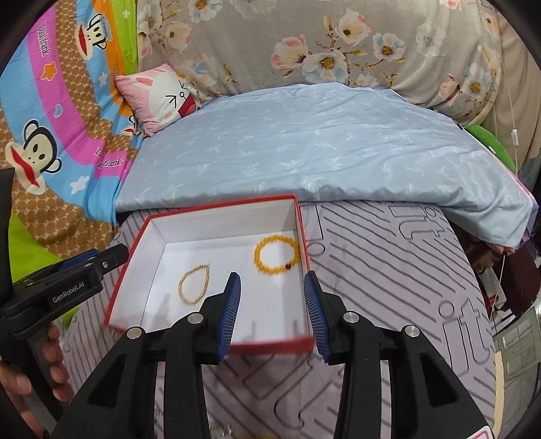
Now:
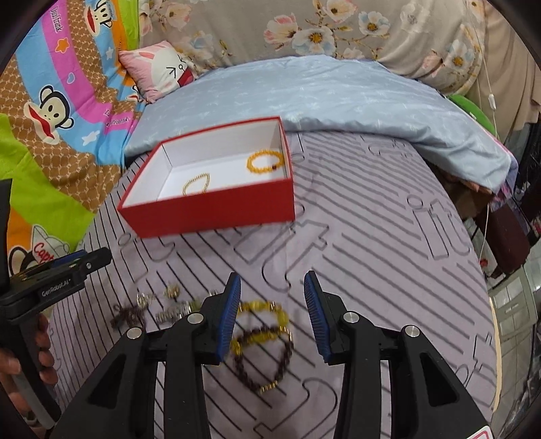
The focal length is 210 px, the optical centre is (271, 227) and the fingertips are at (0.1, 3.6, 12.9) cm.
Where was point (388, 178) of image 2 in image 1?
[421, 278]
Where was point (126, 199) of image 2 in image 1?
[112, 312]
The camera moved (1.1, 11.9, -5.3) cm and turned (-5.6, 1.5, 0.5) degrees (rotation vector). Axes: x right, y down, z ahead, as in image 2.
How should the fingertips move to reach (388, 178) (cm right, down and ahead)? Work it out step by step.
Match in image 1: (421, 278)
Lens distortion: too large to triangulate
Depth ≈ 28.4 cm
Right of the camera ≈ 18.2 cm
Down from the camera ≈ -7.6 cm
From the fingertips = (right, down, depth) − fingertips = (18.2, -7.6, 28.4) − (0.1, 3.6, 12.9) = (18.1, -11.2, 15.5) cm
Between the fingers? no
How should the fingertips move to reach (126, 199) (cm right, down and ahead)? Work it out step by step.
Match in image 1: (112, 312)
Lens distortion: too large to triangulate
Depth ≈ 24.0 cm
Right of the camera ≈ -20.3 cm
Down from the camera ≈ -3.9 cm
From the fingertips = (right, down, depth) − fingertips = (-20.3, -3.9, 24.0) − (0.1, 3.6, 12.9) = (-20.4, -7.5, 11.1) cm
Between the fingers? no
